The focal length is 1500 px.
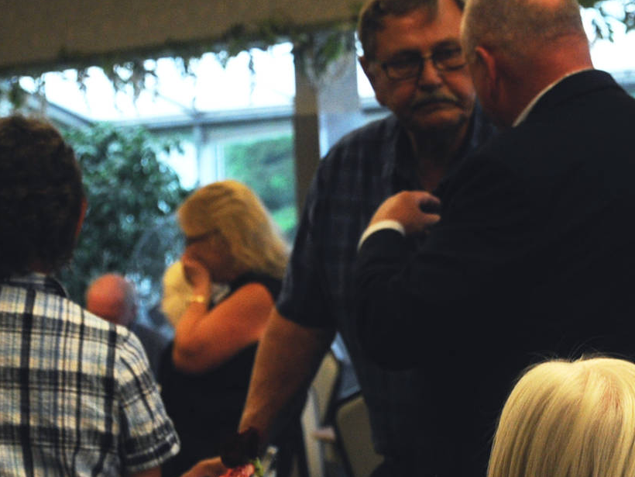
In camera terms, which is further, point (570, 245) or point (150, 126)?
point (150, 126)

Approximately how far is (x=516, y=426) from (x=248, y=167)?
510 inches

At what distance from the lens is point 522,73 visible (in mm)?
2583

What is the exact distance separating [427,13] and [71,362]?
38.0 inches

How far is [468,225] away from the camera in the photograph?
238cm

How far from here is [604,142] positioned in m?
2.38

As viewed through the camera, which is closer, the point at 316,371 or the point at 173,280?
the point at 316,371

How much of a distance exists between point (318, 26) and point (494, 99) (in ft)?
18.1

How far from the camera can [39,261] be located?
2.78 m

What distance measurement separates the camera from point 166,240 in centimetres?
1222

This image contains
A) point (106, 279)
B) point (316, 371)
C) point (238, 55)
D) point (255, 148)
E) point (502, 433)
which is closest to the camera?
point (502, 433)

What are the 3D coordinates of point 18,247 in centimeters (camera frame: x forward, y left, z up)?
(276, 55, -2)

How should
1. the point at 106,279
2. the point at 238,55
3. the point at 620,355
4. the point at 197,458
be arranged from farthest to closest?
1. the point at 238,55
2. the point at 106,279
3. the point at 197,458
4. the point at 620,355

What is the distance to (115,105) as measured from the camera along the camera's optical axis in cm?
893

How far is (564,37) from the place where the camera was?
2.58 metres

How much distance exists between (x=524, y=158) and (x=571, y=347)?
1.01ft

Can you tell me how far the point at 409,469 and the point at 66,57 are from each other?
21.8 feet

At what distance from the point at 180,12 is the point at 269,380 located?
219 inches

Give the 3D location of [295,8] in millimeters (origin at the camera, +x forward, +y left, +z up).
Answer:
(8180, 118, 1231)

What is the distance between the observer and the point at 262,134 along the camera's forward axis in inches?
562

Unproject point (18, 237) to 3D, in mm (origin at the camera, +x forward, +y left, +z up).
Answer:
(2747, 544, 1)

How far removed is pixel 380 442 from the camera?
294 cm
